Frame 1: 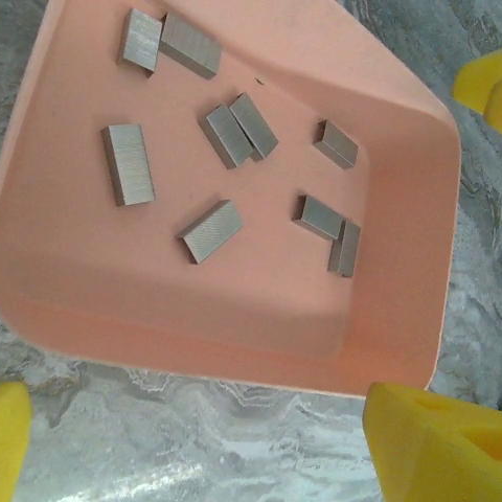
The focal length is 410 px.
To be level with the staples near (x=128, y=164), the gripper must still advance 7.2 centimetres.
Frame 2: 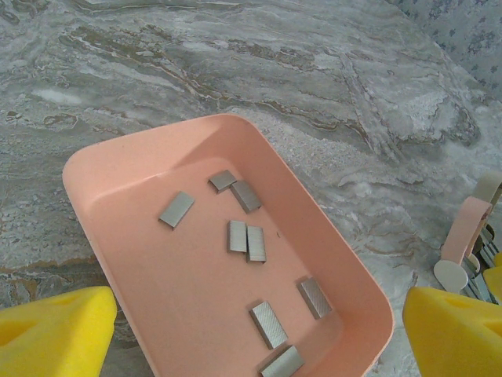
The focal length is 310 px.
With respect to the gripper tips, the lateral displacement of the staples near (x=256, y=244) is 0.1 centimetres to the left.
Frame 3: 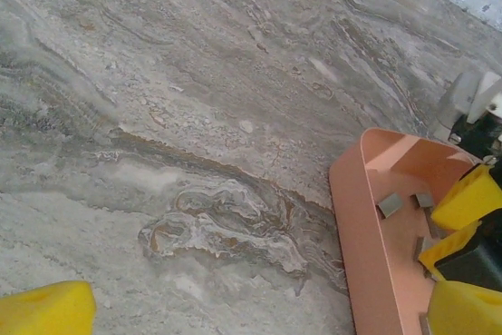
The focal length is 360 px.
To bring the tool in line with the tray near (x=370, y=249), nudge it right.
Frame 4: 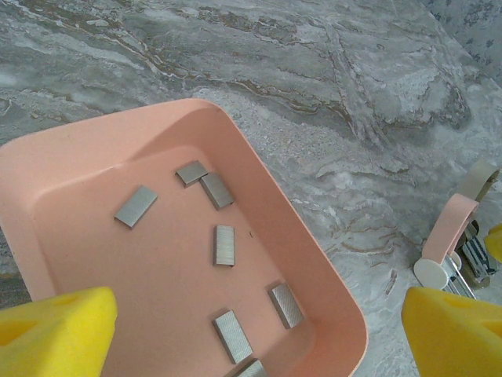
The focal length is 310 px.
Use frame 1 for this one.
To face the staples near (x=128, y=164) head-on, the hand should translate 2.4 centimetres to the left and 3.8 centimetres up.
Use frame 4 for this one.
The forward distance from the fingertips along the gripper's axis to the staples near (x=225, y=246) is 9.5 centimetres.
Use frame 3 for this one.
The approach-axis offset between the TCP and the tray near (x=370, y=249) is 10.4 centimetres.
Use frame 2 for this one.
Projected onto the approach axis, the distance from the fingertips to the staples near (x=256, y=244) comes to 11.1 centimetres.
